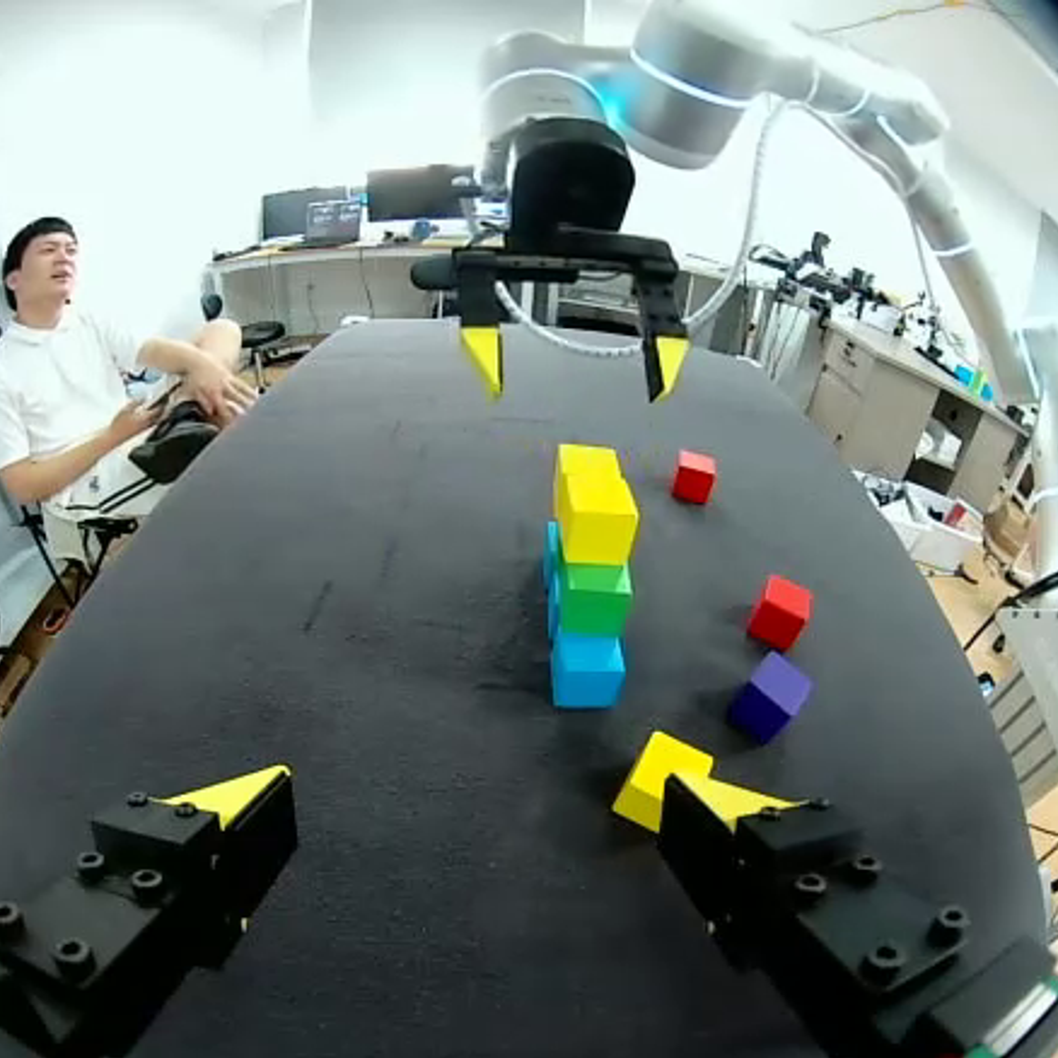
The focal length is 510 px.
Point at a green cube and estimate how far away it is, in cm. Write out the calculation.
Pixel: (593, 590)
Edges: (561, 597), (631, 597)
Apparent size = 631 − 561 = 70 px
True size ≈ 3.2 cm
Depth = focal length × true size ÷ apparent size = 510 × 3.2 ÷ 70 = 23.3 cm
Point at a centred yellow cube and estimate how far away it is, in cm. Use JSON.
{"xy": [600, 518], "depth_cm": 21.9}
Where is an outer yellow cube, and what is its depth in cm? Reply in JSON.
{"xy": [663, 754], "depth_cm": 19.8}
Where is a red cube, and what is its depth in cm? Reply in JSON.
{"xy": [781, 614], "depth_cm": 26.4}
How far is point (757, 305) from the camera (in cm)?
212.2
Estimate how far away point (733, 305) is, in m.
2.251
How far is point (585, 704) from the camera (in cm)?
24.5
